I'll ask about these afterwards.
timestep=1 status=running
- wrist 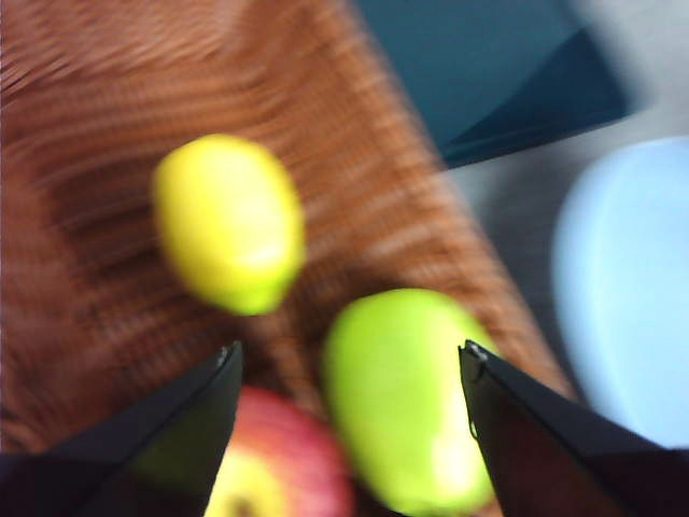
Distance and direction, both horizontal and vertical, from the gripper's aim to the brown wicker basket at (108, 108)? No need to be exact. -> left: 12 centimeters, up: 6 centimeters
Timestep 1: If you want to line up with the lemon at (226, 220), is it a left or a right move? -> left
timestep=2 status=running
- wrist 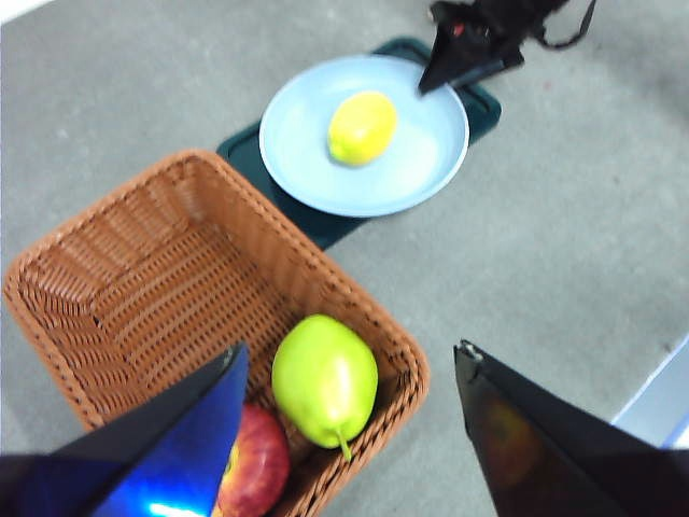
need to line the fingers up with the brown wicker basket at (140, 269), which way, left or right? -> left
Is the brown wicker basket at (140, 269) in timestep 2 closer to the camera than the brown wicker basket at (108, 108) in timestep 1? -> no
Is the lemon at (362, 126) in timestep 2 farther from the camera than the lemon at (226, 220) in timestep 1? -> yes
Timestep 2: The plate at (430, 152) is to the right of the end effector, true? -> yes
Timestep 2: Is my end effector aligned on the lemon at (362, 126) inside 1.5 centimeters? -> no
